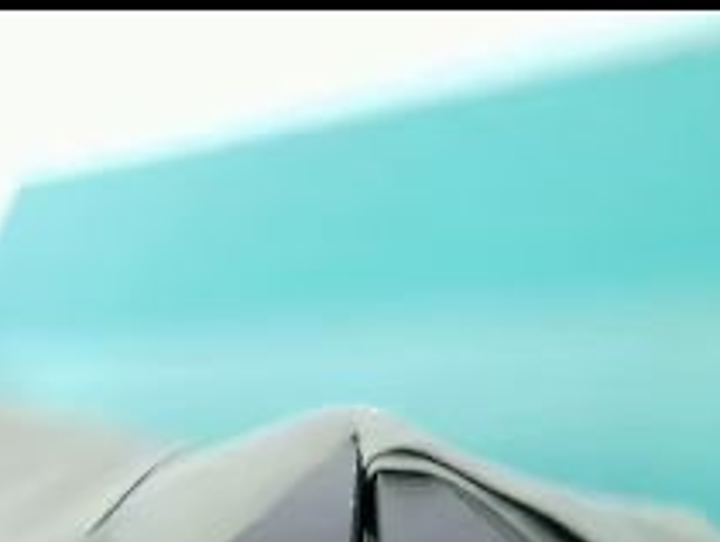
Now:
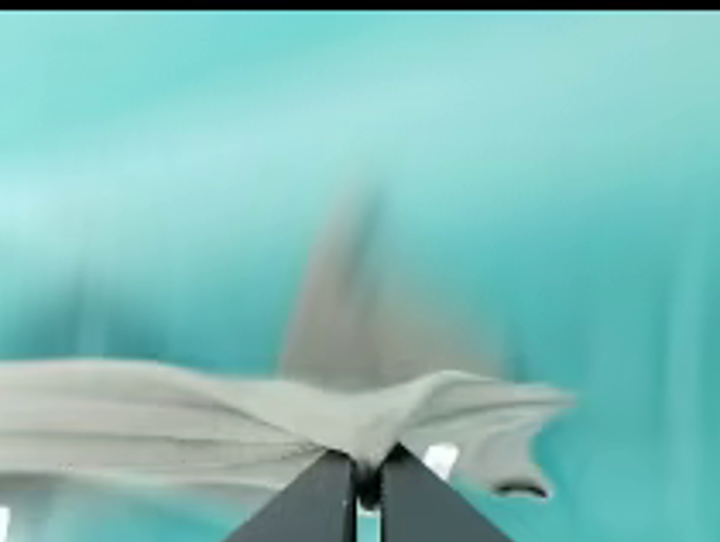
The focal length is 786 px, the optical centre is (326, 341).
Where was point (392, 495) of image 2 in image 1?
on the gripper
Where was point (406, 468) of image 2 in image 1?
on the gripper
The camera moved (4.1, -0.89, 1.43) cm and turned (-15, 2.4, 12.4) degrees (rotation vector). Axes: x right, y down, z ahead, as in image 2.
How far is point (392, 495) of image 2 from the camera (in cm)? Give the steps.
Match in image 1: it moves with the camera, so can't triangulate
Depth by eye ≈ 13.7 cm
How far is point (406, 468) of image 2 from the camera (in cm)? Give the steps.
Match in image 1: it moves with the camera, so can't triangulate
Depth by eye ≈ 14.9 cm
